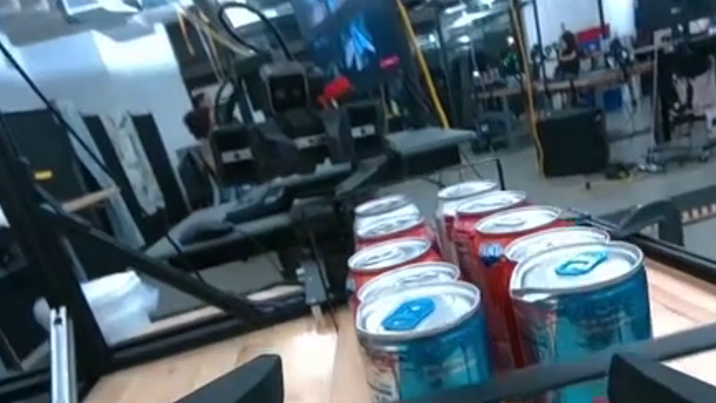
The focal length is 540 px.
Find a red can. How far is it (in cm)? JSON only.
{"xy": [385, 257], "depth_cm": 33.3}
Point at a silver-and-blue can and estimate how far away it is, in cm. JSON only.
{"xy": [423, 335], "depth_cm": 19.6}
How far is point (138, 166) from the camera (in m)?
4.892
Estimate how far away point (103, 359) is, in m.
0.729
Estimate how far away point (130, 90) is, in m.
5.040
